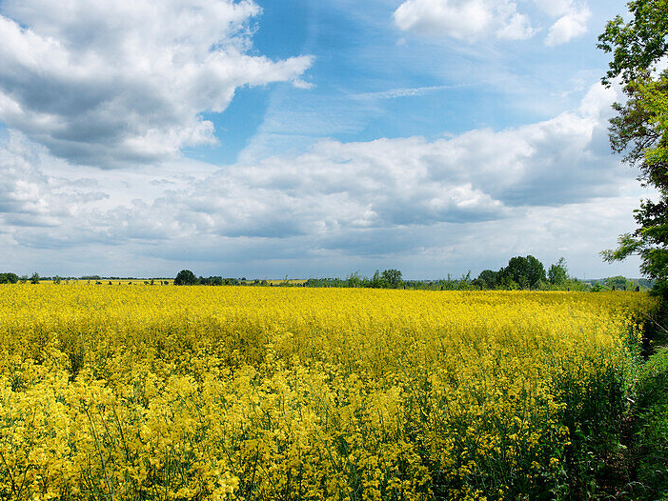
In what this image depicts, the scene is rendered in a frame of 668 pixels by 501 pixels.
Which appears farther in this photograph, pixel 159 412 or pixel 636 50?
pixel 636 50

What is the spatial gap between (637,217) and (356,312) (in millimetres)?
15659

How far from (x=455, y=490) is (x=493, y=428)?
1.29m

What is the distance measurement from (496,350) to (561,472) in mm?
3851

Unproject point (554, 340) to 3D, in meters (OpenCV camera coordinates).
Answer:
(4.86, 1.98, 10.79)

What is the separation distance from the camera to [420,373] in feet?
26.8

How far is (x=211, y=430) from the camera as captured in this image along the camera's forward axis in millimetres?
4419

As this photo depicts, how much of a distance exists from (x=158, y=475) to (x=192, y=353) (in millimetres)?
7675

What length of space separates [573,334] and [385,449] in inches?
358

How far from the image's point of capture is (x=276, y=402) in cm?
485

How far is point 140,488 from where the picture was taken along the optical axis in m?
3.69

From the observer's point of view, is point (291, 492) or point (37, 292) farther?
point (37, 292)

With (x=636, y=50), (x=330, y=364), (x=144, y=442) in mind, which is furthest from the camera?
(x=636, y=50)

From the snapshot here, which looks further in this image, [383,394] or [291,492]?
[383,394]

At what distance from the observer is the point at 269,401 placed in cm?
459

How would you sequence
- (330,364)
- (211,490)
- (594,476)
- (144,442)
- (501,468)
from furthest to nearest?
(330,364) → (594,476) → (501,468) → (144,442) → (211,490)

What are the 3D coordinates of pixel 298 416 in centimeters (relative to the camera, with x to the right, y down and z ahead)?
(-36, 161, 460)

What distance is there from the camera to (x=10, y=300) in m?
17.6

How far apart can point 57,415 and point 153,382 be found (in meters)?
1.27

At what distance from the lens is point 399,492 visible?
4548 millimetres

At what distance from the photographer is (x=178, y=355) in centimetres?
1070

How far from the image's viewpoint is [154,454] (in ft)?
12.5

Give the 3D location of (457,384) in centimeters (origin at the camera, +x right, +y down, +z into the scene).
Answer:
(191, 208, 751)
